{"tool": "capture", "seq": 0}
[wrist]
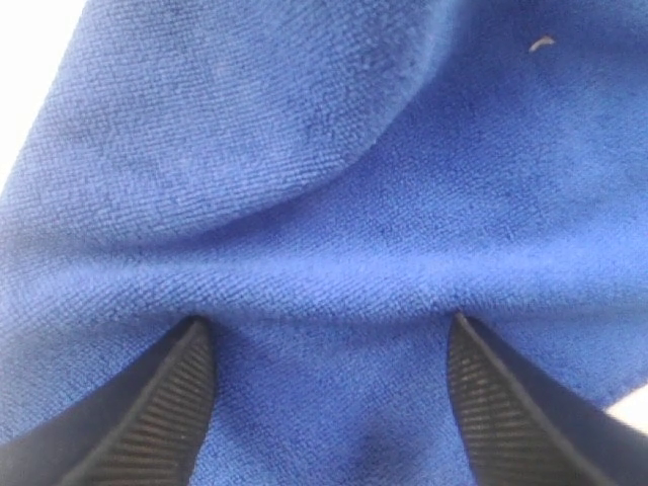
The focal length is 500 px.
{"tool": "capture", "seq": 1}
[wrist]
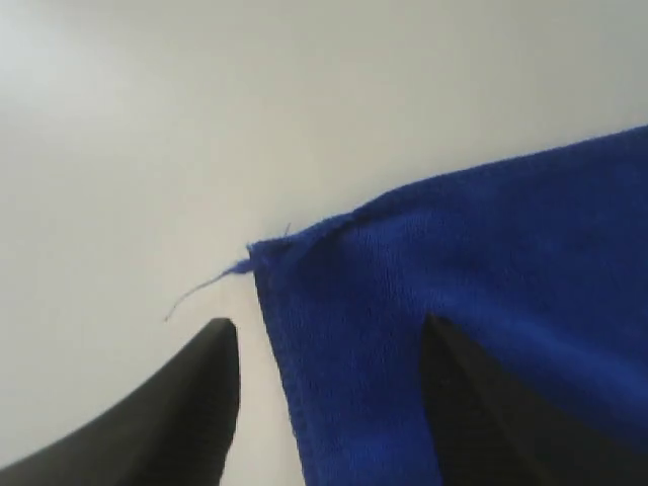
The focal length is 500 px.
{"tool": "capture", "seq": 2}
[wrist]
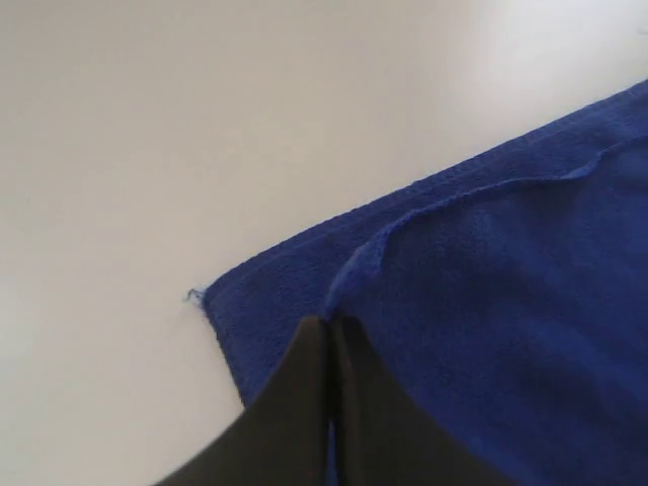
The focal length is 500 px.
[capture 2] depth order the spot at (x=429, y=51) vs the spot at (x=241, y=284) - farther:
the spot at (x=429, y=51)
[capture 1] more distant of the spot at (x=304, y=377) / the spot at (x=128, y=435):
the spot at (x=304, y=377)
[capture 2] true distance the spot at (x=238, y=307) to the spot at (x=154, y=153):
0.094 m
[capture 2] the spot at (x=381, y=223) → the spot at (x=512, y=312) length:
0.067 m
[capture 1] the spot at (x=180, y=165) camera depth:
0.218 m
